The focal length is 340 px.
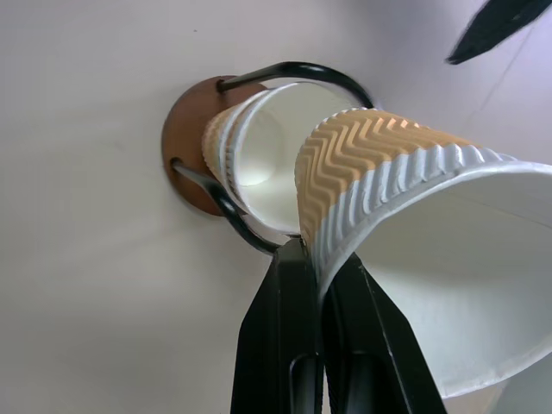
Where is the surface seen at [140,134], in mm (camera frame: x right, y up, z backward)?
(-93, 51, -240)

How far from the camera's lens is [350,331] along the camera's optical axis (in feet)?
0.20

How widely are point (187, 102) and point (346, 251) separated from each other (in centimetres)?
20.7

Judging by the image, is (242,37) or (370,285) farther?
(242,37)

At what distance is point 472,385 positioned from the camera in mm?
94

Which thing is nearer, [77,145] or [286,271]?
[286,271]

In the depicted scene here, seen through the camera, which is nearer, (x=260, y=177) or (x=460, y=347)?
(x=460, y=347)

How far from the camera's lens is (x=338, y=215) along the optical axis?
0.07 meters

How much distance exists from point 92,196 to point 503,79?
0.45m

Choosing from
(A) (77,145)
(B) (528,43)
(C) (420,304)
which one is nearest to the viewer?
(C) (420,304)

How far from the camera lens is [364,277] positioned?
2.72 inches

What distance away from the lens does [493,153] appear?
66mm

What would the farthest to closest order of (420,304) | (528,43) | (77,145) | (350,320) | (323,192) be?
1. (528,43)
2. (77,145)
3. (420,304)
4. (323,192)
5. (350,320)

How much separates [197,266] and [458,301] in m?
0.21

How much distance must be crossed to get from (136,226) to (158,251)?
0.085 feet

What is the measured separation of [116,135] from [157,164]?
34 mm

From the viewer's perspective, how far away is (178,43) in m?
0.24

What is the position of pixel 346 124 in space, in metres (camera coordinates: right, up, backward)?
(0.022, 0.025, -0.102)

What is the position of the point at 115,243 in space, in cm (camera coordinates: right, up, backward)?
(-11.5, -2.7, -24.8)

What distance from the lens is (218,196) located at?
158 mm

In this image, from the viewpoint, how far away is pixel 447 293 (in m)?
0.11

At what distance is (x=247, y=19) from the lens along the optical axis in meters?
0.25

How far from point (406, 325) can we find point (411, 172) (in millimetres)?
29
